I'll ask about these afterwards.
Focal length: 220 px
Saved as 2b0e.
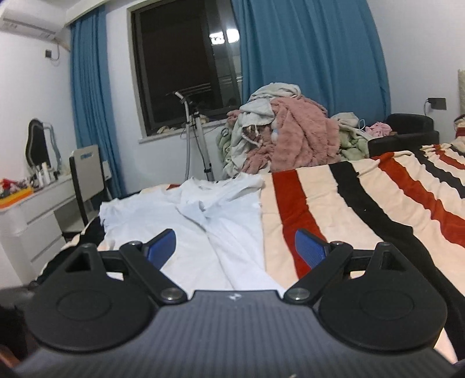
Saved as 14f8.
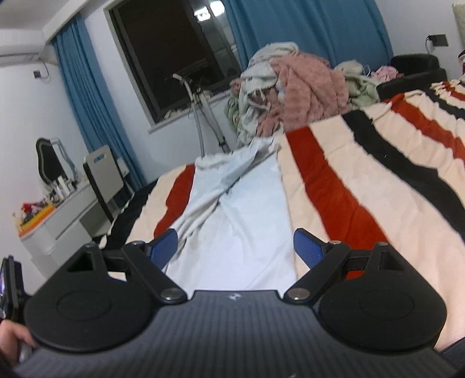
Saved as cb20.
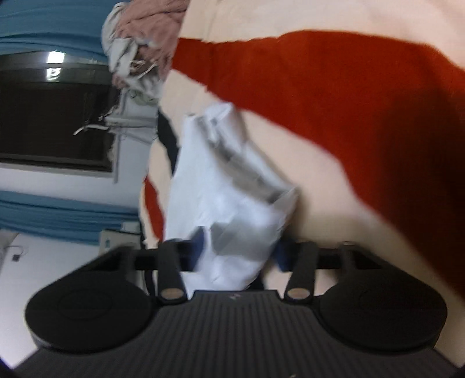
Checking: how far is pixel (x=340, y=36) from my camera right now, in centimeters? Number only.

10.2

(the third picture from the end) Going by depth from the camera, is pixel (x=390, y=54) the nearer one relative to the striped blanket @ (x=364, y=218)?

No

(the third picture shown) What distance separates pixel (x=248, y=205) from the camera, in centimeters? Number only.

13.0

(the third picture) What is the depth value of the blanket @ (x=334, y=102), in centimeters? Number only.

11.1

